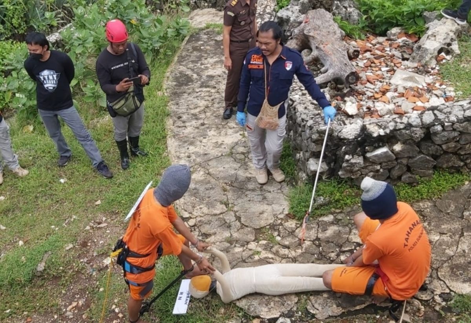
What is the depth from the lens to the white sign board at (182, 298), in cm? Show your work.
Edges: (188, 278), (179, 314)
Actual span across the view ≈ 28.8 cm
Apparent span = √((188 − 179)² + (314 − 278)²) = 37 px
Focal length ≈ 430 px
Depth = focal length × actual span / apparent span = 430 × 28.8 / 37 = 334.7 cm
